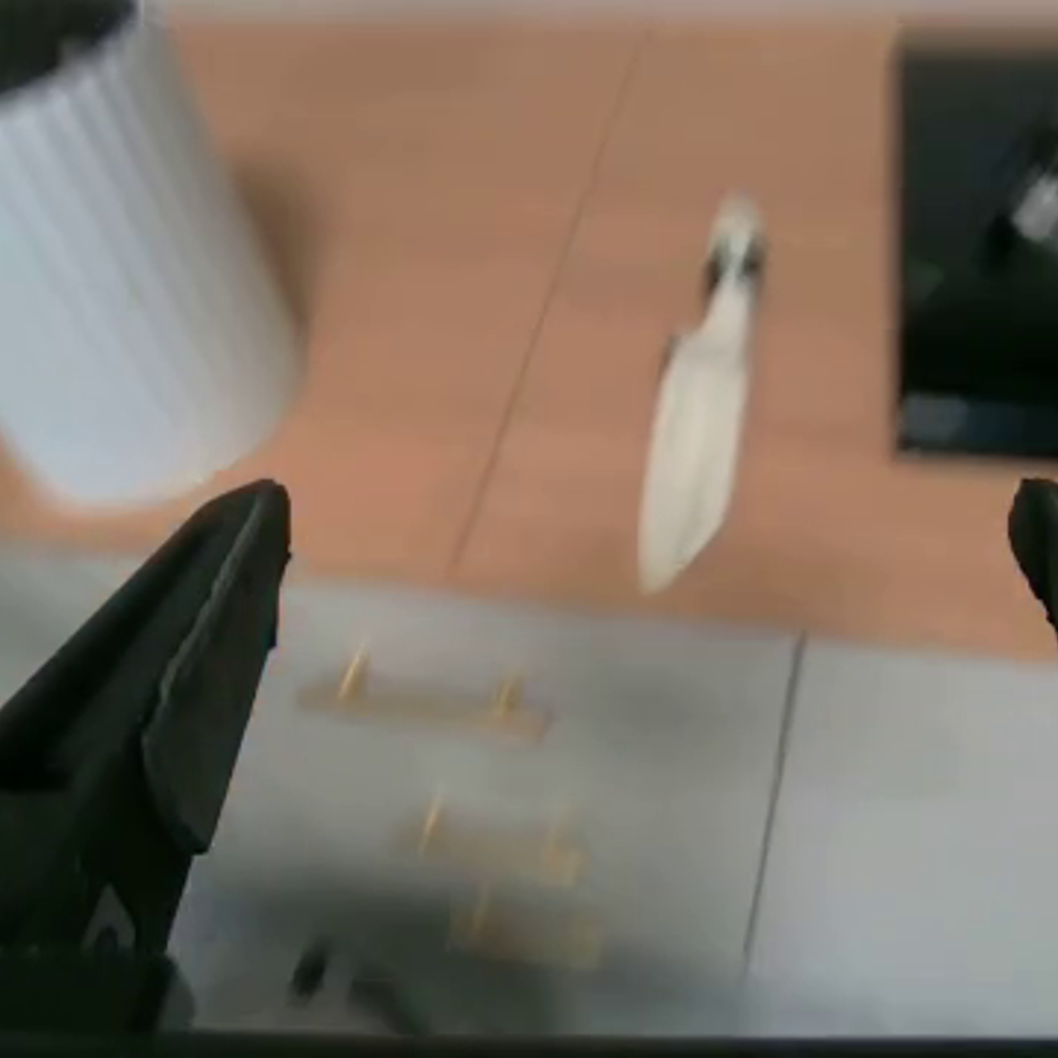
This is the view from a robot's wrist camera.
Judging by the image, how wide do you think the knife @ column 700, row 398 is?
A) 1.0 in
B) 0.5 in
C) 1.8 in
C
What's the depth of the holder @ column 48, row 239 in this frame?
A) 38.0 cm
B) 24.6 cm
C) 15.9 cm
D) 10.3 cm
A
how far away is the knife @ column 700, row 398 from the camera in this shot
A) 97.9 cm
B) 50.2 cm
B
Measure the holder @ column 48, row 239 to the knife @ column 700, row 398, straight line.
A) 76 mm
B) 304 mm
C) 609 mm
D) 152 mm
B
